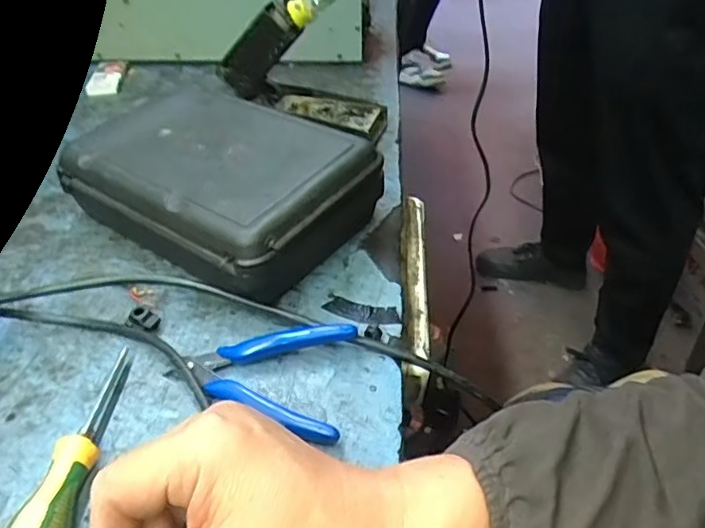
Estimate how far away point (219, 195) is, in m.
0.44
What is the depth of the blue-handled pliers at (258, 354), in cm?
37.3
